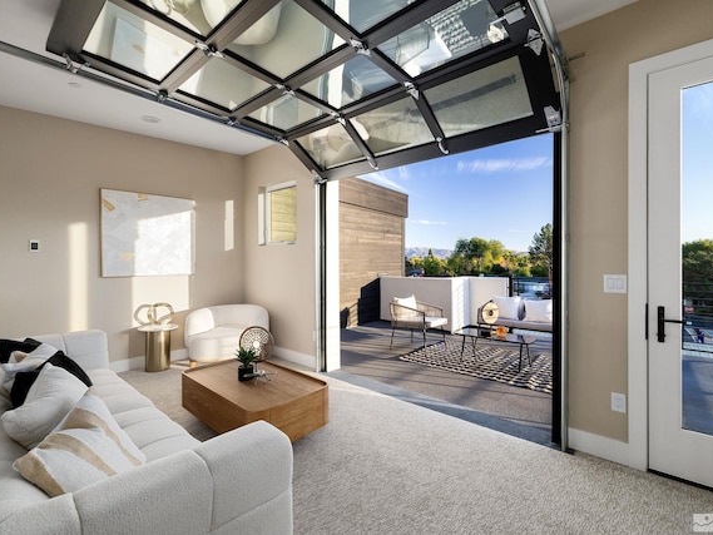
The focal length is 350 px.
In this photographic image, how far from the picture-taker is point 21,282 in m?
3.59

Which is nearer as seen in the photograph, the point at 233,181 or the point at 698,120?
the point at 698,120

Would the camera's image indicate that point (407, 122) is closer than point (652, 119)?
No

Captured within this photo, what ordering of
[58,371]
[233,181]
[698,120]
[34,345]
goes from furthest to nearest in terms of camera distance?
[233,181]
[34,345]
[698,120]
[58,371]

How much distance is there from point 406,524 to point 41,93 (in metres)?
4.51

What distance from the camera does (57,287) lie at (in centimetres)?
376

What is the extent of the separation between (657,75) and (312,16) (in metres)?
2.09

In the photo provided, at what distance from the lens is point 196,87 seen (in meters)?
2.85

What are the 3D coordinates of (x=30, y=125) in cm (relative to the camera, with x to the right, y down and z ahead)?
(-330, -144, 364)

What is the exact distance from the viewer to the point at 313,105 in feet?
9.85

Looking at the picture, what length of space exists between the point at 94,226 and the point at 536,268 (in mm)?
8367

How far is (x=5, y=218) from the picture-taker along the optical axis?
352cm

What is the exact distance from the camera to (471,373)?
393 centimetres

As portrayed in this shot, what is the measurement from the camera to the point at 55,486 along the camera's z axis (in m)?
0.94

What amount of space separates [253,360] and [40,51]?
2.79 m

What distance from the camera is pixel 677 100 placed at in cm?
197

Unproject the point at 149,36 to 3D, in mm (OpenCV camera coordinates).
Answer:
(-1335, -1493, 2294)

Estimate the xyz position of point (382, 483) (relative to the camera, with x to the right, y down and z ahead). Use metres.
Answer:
(0.16, 1.25, 2.01)

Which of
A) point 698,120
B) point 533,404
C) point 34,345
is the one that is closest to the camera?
point 698,120

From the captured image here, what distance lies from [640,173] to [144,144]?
4979 millimetres

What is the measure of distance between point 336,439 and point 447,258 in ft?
24.4

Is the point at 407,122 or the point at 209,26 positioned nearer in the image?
the point at 209,26

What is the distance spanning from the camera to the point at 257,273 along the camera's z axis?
500 centimetres
